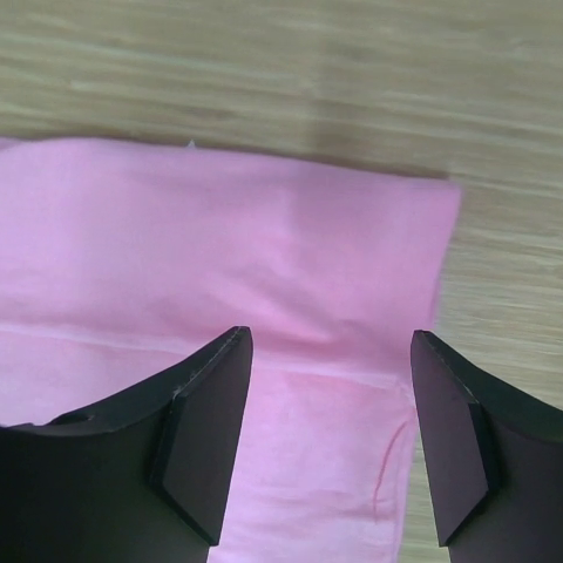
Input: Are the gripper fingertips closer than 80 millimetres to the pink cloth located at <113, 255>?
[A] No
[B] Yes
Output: A
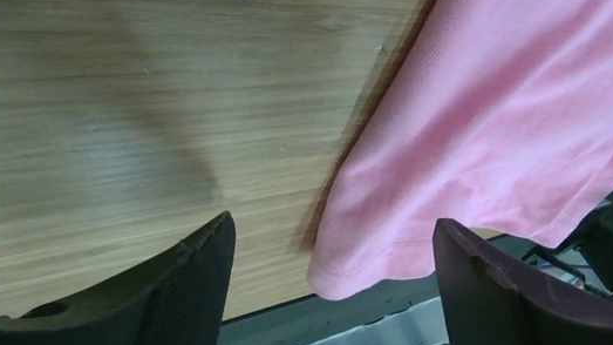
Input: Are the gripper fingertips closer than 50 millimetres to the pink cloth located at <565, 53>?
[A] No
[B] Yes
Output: A
